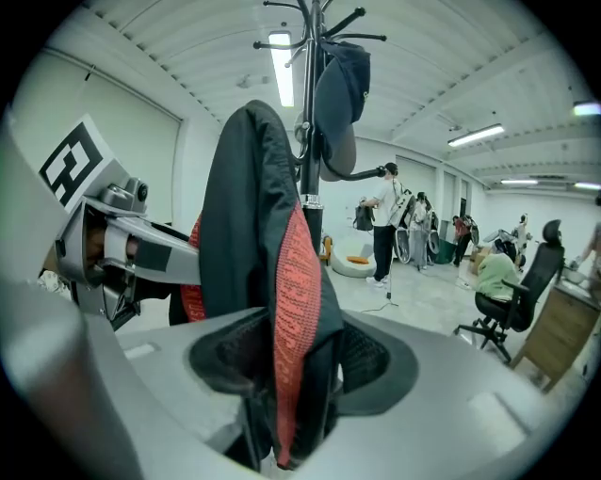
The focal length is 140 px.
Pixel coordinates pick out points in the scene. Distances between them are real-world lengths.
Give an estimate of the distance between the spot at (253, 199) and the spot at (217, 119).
About 145.5 in.
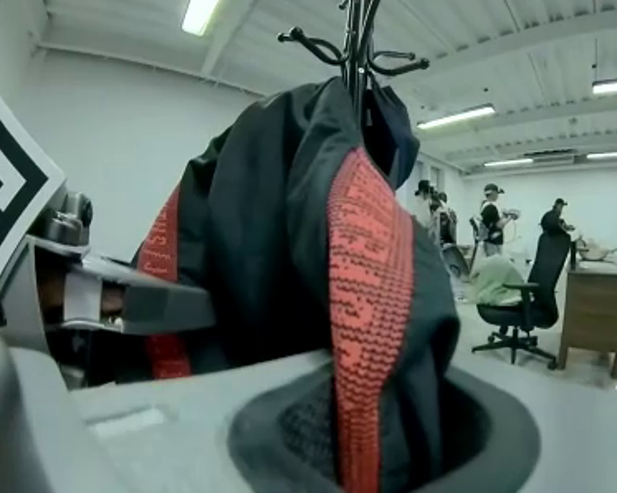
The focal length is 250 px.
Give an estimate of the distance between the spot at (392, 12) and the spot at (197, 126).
About 92.4 in.
